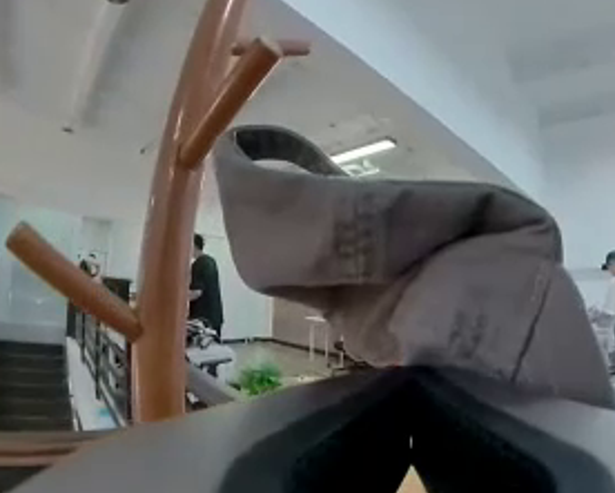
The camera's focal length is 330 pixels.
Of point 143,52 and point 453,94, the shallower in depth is point 453,94.
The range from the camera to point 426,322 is 9 cm.
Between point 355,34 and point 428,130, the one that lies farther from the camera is point 428,130.
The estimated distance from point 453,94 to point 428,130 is 30 cm.
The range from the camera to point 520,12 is 182 cm.
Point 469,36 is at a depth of 183 cm.
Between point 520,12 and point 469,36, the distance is 60 cm.
